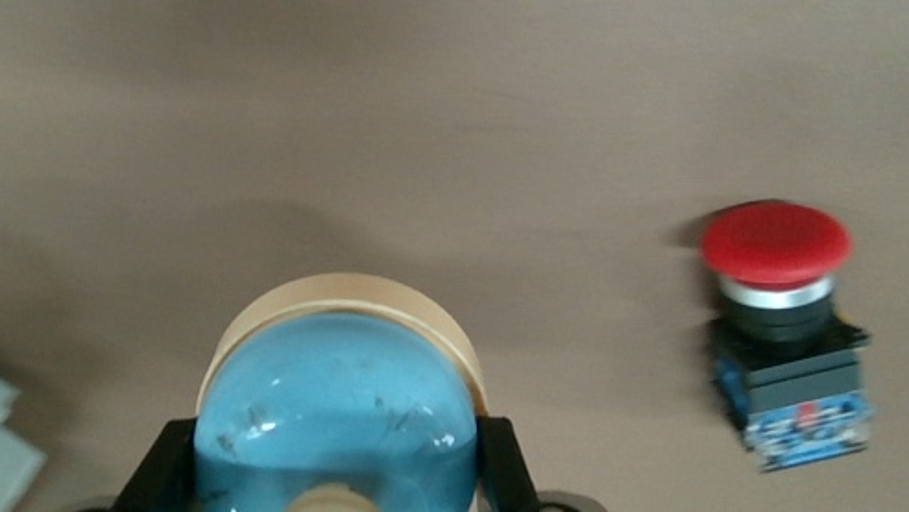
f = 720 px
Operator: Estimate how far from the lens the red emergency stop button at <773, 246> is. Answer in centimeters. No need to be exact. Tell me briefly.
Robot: That's 20 cm.
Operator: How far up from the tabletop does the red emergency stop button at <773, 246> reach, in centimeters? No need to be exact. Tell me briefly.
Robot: It stands 3 cm high.
